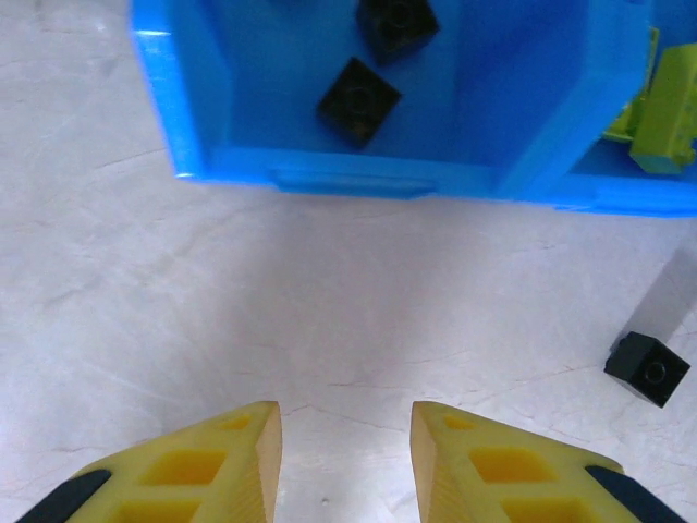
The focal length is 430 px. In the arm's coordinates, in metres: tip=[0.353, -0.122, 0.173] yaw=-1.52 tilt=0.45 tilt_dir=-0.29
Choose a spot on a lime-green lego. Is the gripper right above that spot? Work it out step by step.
Lime-green lego: pixel (661, 147)
Going straight down, the gripper lands at: (300, 318)
Gap right in the image ≈ 0.199 m
Gap up in the image ≈ 0.094 m
Image right, in the arm's axes = (cos(yaw), sin(yaw)) = (cos(-1.52), sin(-1.52)) = (0.051, -0.999)
Image up, in the arm's axes = (-sin(yaw), cos(yaw)) = (0.999, 0.051)
Move = gap right · image right + gap up · image up = 0.199 · (0.051, -0.999) + 0.094 · (0.999, 0.051) = (0.104, -0.194) m
Goal = tip + move = (0.353, -0.122) + (0.104, -0.194) = (0.457, -0.316) m
Length of the move = √(0.104² + (-0.194)²) = 0.220 m
Lined up (within 0.02 m)? 0.220 ≥ 0.02, so no
